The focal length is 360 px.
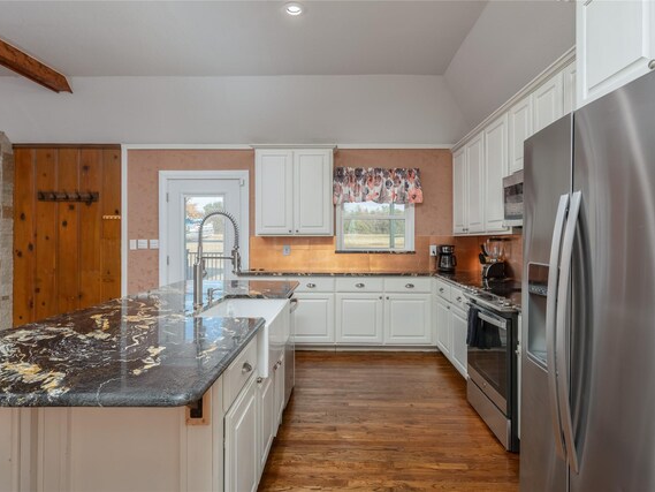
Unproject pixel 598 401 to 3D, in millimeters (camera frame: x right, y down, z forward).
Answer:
(775, 445, 1020)

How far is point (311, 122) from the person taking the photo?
4.28 m

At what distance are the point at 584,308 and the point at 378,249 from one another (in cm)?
354

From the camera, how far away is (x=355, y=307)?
158 inches

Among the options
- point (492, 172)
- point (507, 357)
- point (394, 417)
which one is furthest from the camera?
point (492, 172)

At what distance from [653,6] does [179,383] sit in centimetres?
167

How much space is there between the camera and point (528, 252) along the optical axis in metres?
1.47

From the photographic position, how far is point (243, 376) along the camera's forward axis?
4.58 ft

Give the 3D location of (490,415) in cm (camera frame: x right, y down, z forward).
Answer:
(107, 111, 234)

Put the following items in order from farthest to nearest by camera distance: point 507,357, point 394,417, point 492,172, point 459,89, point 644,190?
point 459,89 → point 492,172 → point 394,417 → point 507,357 → point 644,190

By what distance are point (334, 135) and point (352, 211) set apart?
96 centimetres

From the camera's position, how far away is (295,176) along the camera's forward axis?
165 inches

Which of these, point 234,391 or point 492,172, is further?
point 492,172

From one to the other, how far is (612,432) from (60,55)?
4864 mm

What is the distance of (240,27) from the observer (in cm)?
301

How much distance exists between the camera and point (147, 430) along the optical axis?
1.03 metres

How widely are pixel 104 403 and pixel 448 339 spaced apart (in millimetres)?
3188

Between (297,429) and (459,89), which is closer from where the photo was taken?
(297,429)

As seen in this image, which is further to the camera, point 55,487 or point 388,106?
point 388,106

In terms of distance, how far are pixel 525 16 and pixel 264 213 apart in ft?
9.84

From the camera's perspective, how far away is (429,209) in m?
4.50

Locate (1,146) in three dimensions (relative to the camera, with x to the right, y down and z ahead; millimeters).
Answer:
(-3820, -1162, 4259)

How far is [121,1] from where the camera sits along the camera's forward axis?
272 cm
